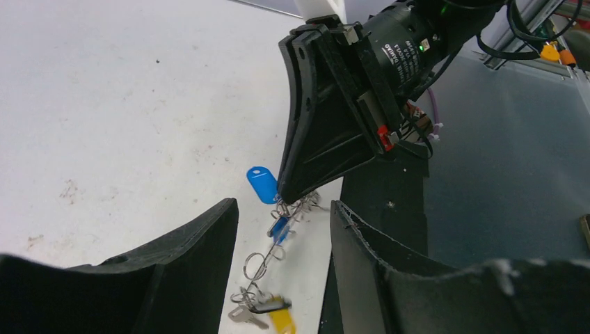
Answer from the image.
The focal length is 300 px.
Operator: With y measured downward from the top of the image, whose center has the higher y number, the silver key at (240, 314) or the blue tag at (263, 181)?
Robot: The silver key
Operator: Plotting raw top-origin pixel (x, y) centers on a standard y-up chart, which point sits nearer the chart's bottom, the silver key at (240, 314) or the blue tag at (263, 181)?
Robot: The blue tag
